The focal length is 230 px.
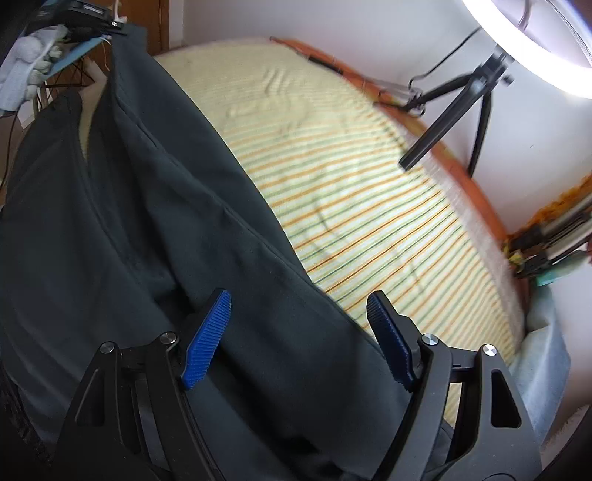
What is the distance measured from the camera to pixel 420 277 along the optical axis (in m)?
0.17

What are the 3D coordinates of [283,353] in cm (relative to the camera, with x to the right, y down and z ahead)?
(-0.7, 6.8, 11.7)

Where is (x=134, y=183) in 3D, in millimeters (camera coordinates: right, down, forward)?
(-127, -39, 144)

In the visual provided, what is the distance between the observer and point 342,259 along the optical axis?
164mm

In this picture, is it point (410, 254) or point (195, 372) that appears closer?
point (195, 372)

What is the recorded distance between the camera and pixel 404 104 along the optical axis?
0.30 meters

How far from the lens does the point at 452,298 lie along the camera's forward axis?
0.17m

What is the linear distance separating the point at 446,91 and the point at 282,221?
30.3 centimetres

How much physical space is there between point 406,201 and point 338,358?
161 mm

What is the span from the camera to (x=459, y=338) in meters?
0.16

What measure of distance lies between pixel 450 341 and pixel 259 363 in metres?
0.16

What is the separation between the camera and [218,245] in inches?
5.43

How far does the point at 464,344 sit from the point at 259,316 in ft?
0.63

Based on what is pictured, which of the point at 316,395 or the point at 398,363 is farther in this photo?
the point at 316,395

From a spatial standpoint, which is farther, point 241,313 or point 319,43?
point 319,43

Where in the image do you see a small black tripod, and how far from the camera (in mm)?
[463,100], 178 mm

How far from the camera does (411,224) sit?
0.20 meters

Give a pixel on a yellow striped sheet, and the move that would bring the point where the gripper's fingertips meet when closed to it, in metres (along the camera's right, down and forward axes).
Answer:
(370, 192), offset (0.067, -0.073, 0.071)

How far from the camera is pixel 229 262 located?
136 millimetres
